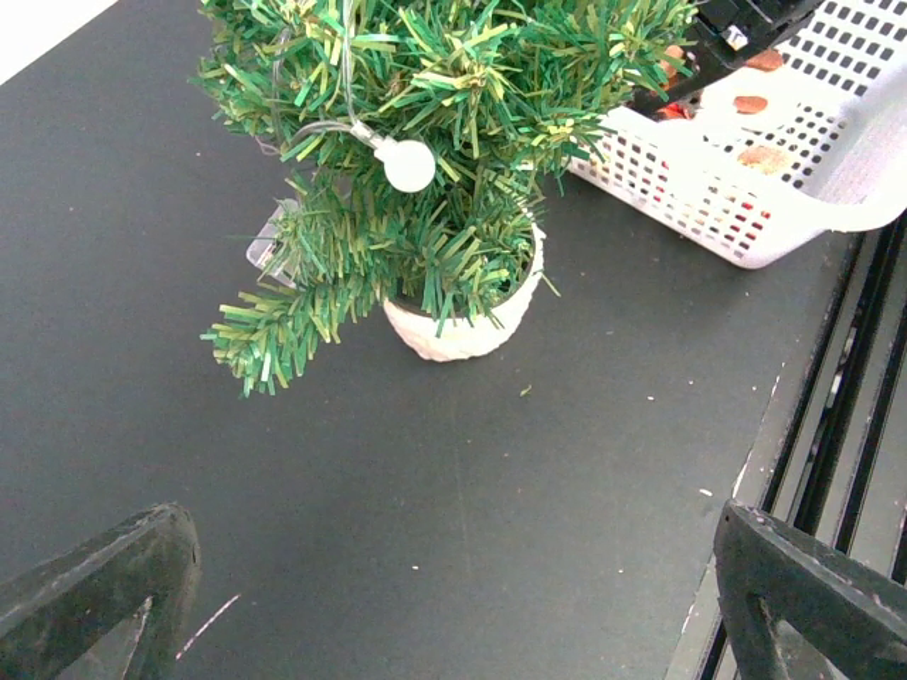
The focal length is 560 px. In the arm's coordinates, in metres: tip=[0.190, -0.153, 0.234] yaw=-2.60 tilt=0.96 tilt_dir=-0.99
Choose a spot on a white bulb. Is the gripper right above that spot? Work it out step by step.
White bulb: pixel (407, 159)
Going straight down, the gripper lands at: (479, 618)
Gap right in the picture: about -0.018 m
Gap up in the picture: about 0.112 m
Picture right, in the arm's axes = (cos(yaw), sin(yaw)) = (cos(-2.60), sin(-2.60)) = (-0.857, -0.516)
Picture up, in the arm's axes = (-sin(yaw), cos(yaw)) = (0.516, -0.857)
Move = gap right * picture right + gap up * picture up = -0.018 * (-0.857, -0.516) + 0.112 * (0.516, -0.857) = (0.073, -0.087) m
Goal = tip + move = (0.190, -0.153) + (0.073, -0.087) = (0.263, -0.240) m
Length of the move = sqrt(0.073^2 + (-0.087)^2) = 0.114 m
Lined up (within 0.02 m)? 0.114 >= 0.02, so no
